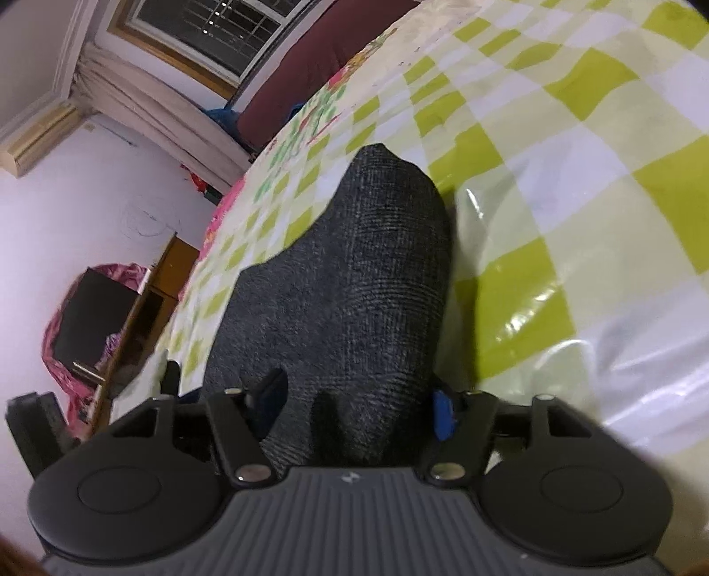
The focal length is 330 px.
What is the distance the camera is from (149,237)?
207.3cm

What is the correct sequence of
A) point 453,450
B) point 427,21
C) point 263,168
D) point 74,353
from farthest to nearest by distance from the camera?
point 74,353, point 263,168, point 427,21, point 453,450

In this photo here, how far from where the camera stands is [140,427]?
0.065 metres

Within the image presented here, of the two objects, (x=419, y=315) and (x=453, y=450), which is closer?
(x=453, y=450)

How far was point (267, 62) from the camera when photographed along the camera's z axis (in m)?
1.823

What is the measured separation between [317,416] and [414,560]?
96mm

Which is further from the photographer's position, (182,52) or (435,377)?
(182,52)

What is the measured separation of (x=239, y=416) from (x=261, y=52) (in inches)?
101.05

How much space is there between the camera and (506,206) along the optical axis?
0.150 meters

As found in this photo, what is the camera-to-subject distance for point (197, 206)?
2448mm

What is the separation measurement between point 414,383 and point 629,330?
0.080 meters

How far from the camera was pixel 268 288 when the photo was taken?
24.7 cm

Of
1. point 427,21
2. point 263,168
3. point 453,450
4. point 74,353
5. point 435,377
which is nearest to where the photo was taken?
point 453,450

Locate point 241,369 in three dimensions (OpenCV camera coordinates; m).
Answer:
(-0.081, 0.052, 0.229)

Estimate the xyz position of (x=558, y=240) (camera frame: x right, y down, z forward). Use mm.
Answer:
(88, -25, 118)

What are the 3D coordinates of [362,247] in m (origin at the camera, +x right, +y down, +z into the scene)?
(0.005, -0.025, 0.157)

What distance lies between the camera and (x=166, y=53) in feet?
5.688

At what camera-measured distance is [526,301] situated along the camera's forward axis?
120 mm

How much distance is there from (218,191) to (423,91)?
2.552m

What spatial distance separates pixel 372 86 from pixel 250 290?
0.471m

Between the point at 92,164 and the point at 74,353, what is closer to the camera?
the point at 74,353

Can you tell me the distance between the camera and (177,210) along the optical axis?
7.570ft

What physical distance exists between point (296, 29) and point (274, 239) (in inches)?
81.52
